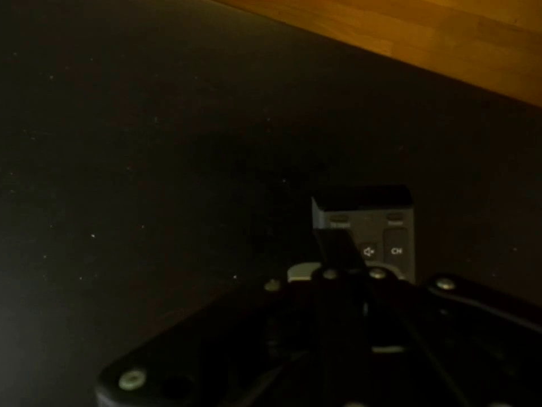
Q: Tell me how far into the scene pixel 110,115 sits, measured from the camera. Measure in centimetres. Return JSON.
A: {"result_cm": 20}
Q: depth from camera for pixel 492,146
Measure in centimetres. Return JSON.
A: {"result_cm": 21}
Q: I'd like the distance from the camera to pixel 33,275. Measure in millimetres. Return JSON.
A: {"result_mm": 204}
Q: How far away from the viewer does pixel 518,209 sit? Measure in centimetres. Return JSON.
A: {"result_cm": 21}
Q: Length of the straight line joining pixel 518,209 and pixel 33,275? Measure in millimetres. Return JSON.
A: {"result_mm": 247}
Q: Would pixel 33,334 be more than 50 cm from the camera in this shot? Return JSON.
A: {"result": false}
